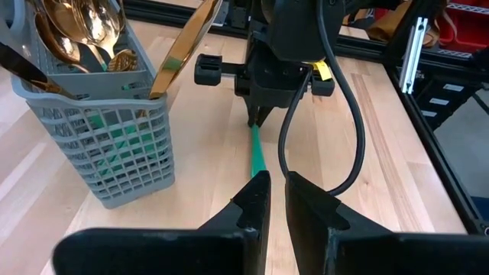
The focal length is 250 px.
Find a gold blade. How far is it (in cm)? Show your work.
Position in the image: (197, 26)
Edge pixels: (174, 42), (192, 53)
Size in the image = sqrt((192 - 174)**2 + (53 - 42)**2) = 21 px
True size ~ 1.4 cm
Depth = focal length * true size / size in the image = 250 * 1.4 / 21 = 16.7 cm
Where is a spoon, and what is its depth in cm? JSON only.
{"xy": [94, 11], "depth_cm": 25.5}
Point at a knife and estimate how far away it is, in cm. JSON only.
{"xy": [14, 62], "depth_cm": 14.1}
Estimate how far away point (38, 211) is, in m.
0.26
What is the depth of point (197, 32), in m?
0.17
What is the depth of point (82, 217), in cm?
26.1
